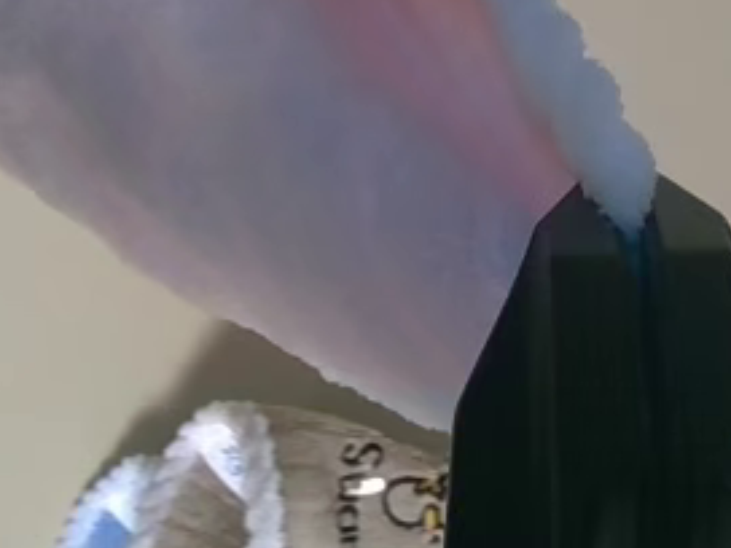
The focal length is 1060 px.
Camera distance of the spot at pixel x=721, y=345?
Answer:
0.092 m
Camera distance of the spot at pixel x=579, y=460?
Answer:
0.084 m
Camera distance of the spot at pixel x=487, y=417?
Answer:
0.090 m
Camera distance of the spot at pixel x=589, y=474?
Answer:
0.083 m
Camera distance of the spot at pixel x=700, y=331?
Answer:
0.094 m
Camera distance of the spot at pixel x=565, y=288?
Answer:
0.099 m
